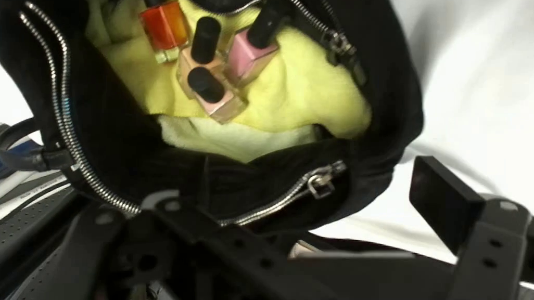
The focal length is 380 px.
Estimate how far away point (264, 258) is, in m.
0.087
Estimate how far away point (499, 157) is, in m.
0.308
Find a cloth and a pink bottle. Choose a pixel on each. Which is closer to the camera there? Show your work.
Cloth: pixel (303, 93), depth ≈ 30.0 cm
Pink bottle: pixel (254, 46), depth ≈ 26.8 cm
Comparison: 26.8 < 30.0
Closer: pink bottle
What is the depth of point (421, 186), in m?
0.152
